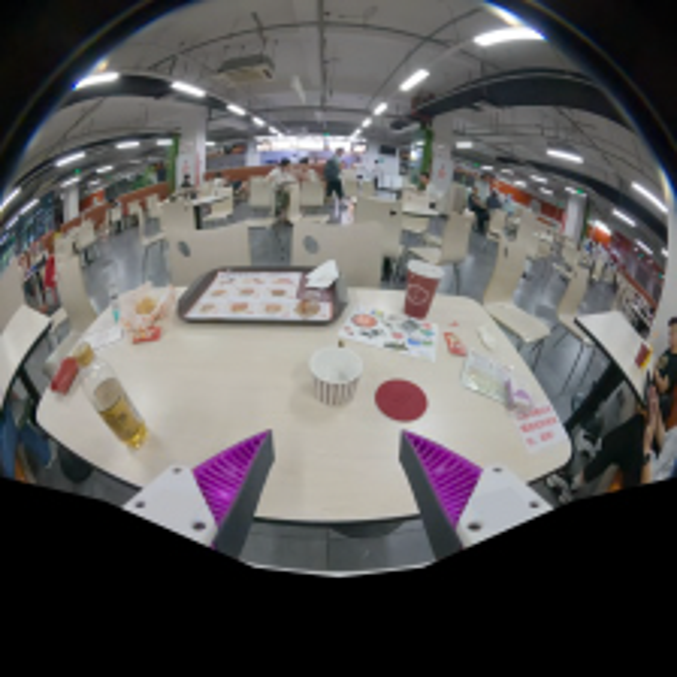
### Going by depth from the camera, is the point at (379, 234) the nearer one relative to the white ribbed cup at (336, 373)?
No.

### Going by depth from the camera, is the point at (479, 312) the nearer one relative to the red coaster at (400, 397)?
No.

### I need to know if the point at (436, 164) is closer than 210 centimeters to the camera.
No.

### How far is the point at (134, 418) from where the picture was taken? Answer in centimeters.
Approx. 28 centimeters.

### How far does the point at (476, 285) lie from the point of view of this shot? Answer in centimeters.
Approx. 289 centimeters.

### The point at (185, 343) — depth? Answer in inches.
Approx. 19 inches.

